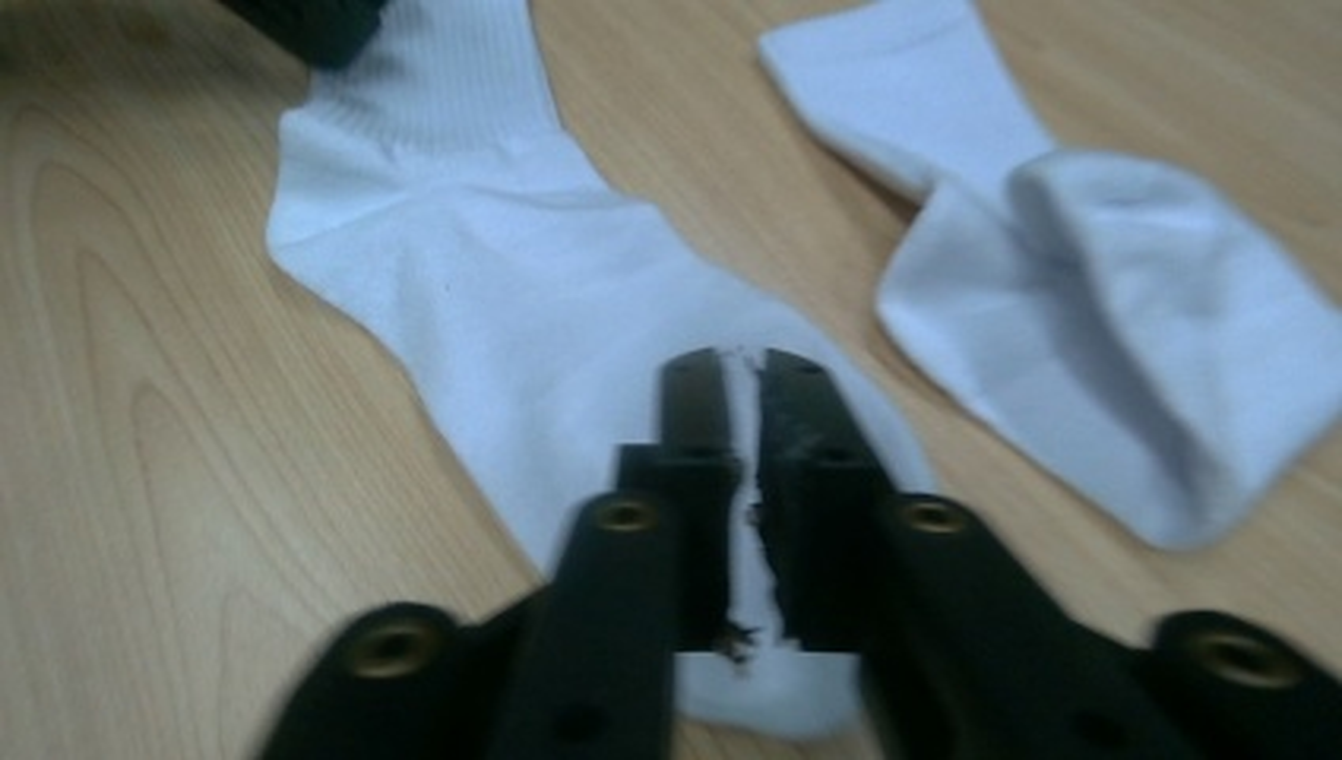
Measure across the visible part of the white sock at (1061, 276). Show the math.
Actual span ≈ 18.0 cm
Edge pixels: (762, 46), (1292, 454)
Apparent span = √((1292 − 762)² + (454 − 46)²) = 669 px
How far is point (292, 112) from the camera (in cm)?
19.6
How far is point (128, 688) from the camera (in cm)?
13.1
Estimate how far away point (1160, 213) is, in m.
0.150
